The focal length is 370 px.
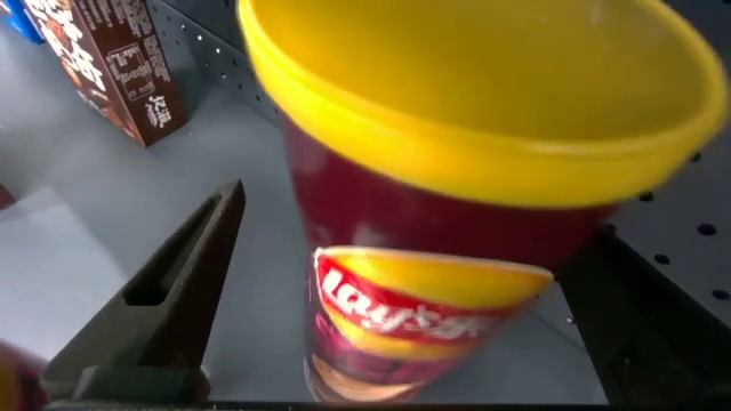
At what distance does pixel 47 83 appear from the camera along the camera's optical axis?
15.48 inches

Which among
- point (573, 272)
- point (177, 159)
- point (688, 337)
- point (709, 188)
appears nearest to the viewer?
point (688, 337)

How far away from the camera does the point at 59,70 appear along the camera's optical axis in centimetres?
40.8

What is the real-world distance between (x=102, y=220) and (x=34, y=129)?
0.145m

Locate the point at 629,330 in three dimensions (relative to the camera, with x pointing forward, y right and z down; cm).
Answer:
(7.8, 5.6, 2.7)

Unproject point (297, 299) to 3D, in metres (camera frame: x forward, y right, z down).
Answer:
(0.260, -0.046, 0.067)

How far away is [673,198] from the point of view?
15.2 cm

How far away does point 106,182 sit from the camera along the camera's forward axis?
316 mm

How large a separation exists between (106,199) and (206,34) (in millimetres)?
177

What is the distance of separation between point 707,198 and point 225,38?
1.179ft

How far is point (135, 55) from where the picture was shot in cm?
28.9

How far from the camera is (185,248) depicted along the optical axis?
0.299ft

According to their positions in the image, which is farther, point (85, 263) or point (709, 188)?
point (85, 263)

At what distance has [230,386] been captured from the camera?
0.730 ft

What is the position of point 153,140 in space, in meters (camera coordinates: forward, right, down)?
(0.343, -0.192, -0.056)

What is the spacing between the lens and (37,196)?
0.987 feet

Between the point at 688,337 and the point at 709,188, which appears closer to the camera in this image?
the point at 688,337

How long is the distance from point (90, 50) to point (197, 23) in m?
0.113

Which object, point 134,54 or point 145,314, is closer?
point 145,314

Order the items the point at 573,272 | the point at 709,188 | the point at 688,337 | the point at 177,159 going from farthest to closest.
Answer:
1. the point at 177,159
2. the point at 709,188
3. the point at 573,272
4. the point at 688,337

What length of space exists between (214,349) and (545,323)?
21.7 cm

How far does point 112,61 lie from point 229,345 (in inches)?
8.83

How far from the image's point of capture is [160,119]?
13.27 inches
